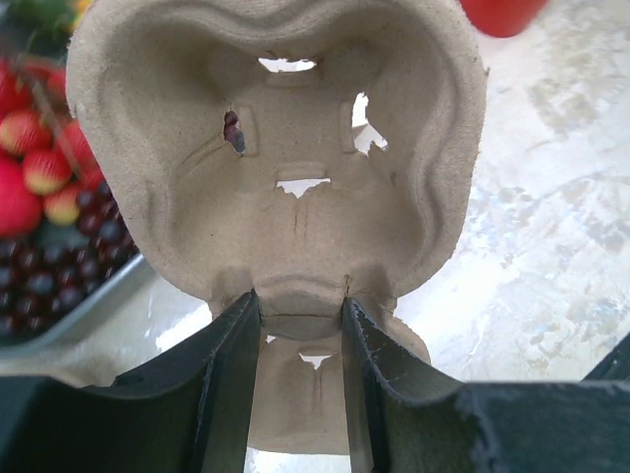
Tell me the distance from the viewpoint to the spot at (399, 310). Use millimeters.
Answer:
About 415 millimeters.
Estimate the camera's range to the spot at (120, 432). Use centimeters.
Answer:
Roughly 4.7 centimeters from the viewpoint.
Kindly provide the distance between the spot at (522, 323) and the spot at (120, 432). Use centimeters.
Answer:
Around 46.3 centimeters, point to point.
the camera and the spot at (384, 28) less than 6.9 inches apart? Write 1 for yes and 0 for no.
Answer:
1
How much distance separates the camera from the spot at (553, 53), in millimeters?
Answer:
Its depth is about 491 millimeters.
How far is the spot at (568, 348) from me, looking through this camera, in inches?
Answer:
The spot at (568, 348) sits about 16.8 inches away.
